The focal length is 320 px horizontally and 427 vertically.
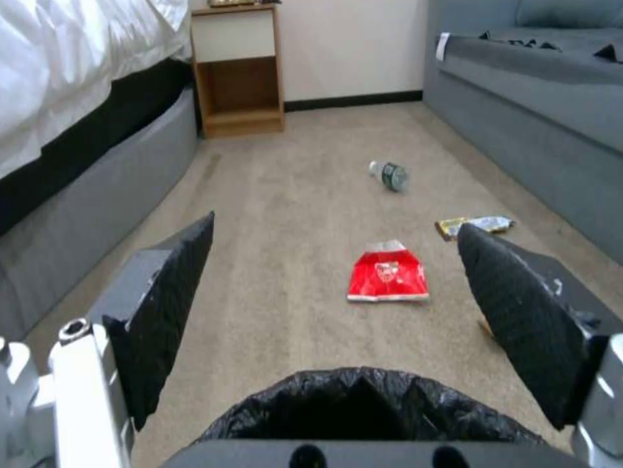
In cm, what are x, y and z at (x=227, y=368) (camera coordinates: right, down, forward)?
(-15.3, 18.5, 58.6)

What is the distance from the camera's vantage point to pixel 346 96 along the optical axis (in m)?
1.876

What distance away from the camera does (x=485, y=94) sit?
117.7 centimetres

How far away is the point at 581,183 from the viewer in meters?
0.794

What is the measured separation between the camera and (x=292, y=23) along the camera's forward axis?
5.694 ft

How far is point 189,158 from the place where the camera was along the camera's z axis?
1.319 m

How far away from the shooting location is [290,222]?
949mm

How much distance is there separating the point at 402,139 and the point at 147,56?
3.389 feet

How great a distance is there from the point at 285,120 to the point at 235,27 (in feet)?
1.472

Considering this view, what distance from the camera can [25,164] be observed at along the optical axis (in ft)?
1.849

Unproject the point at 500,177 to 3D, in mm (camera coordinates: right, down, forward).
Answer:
(648, -145, 1090)

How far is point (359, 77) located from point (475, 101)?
2.451 feet

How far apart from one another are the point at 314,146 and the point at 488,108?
0.687m

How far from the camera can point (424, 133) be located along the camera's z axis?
1472 millimetres

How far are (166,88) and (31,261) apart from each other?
758 millimetres

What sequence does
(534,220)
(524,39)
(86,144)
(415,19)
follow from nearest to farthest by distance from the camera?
(86,144) → (534,220) → (524,39) → (415,19)

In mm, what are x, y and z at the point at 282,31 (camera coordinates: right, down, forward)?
(-160, -832, 1746)

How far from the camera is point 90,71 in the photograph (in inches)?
28.01

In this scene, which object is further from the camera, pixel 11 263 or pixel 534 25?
pixel 534 25

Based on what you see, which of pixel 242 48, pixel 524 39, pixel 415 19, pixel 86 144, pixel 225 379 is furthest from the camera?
pixel 415 19

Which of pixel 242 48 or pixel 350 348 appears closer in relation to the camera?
pixel 350 348

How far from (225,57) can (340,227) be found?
94.5 cm

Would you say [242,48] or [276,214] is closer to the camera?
[276,214]
